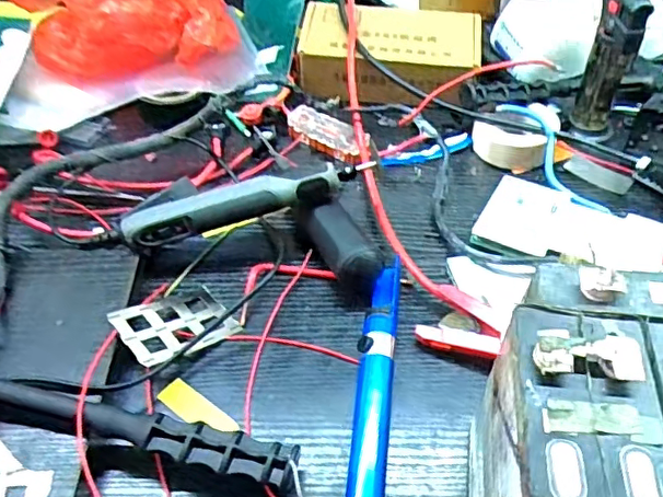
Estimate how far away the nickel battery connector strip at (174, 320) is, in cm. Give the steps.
Endpoints: (121, 342), (226, 308)
Actual size ≈ 6.4 cm
Size in pixels = √((226 - 121)² + (342 - 308)²) = 110 px
Focal length ≈ 620 px
Distance from the camera = focal length · actual size / size in pixels = 620 · 6.4 / 110 = 36.1 cm
